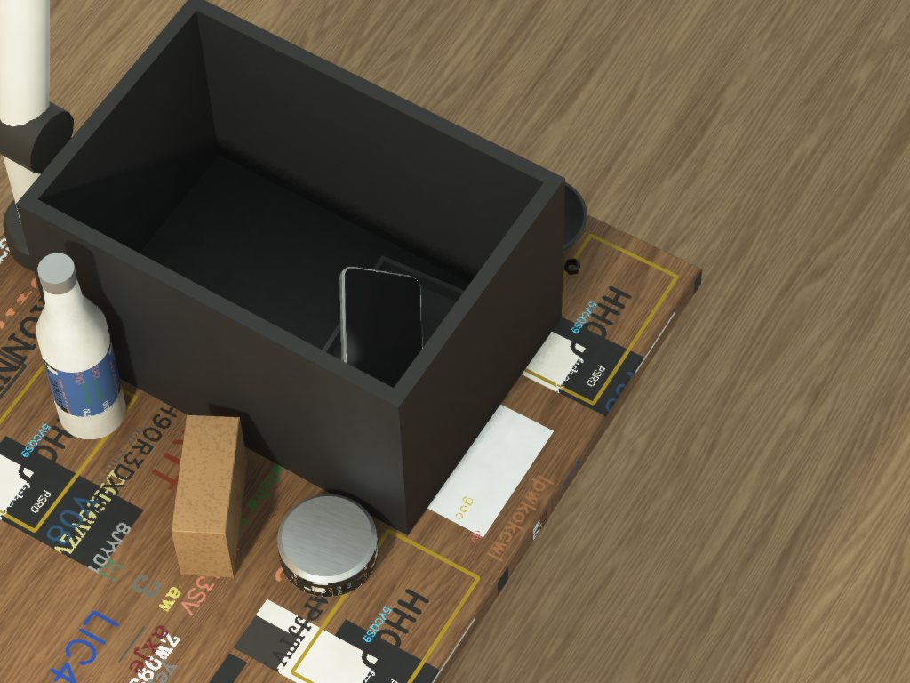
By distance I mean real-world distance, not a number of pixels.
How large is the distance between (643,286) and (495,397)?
0.621 ft

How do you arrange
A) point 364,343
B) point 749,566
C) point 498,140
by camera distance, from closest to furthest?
point 364,343 < point 749,566 < point 498,140

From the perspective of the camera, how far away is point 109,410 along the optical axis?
2.452 meters

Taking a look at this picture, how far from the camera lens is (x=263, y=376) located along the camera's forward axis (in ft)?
7.656

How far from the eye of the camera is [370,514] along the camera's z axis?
243.1 centimetres

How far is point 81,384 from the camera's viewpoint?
7.864 ft

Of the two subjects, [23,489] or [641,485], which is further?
[641,485]

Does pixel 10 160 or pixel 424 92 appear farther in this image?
pixel 424 92

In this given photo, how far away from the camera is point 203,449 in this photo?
237.6 centimetres

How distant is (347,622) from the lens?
2379 millimetres

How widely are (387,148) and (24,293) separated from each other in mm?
373

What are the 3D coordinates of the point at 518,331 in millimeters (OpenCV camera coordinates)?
(55, -9, 2433)

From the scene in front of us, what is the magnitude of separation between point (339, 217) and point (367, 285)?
143 millimetres

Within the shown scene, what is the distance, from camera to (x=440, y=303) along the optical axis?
2538 mm

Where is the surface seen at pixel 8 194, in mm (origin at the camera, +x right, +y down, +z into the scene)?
(-581, -191, 3644)

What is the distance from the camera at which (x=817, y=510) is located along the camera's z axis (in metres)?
3.378

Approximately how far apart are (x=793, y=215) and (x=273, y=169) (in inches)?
46.25
